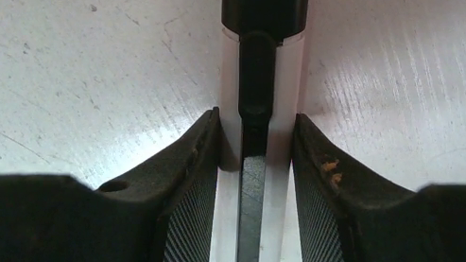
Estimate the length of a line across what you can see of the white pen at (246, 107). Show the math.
Real size ≈ 2.8 cm
Opposite edges: (219, 106), (296, 109)
Size in the image = √((296 − 219)² + (109 − 106)²) = 77 px
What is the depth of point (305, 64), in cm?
14.9
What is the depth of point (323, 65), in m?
0.149
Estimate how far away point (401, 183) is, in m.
0.168
